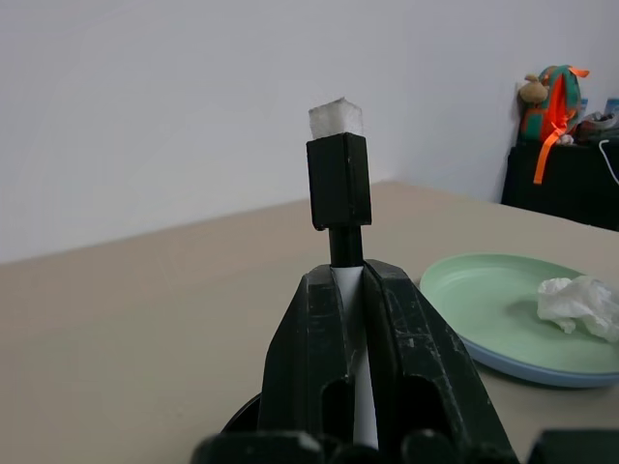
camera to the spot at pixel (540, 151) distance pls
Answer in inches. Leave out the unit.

41.2

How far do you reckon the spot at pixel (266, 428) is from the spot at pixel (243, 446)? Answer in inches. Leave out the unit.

0.5

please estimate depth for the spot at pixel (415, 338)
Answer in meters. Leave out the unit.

0.066

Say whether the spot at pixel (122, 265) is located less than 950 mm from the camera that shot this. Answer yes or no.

Yes

